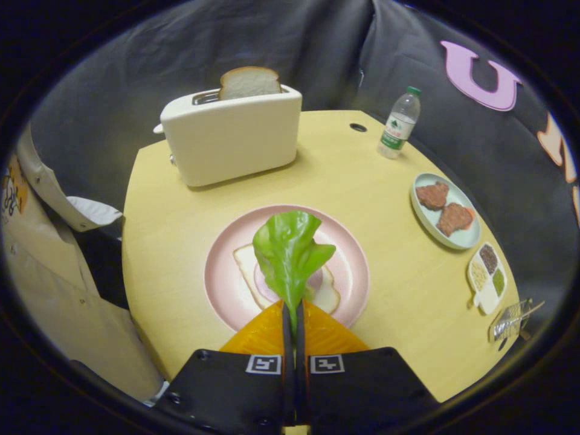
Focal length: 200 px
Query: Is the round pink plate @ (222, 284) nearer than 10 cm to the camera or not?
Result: No
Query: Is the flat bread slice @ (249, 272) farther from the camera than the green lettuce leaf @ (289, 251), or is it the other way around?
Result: flat bread slice
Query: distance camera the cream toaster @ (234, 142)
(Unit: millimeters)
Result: 259
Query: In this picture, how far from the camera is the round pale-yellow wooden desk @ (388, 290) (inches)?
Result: 9.9
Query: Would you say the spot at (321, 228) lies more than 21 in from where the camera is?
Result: No
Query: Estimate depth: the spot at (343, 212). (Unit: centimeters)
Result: 32.8
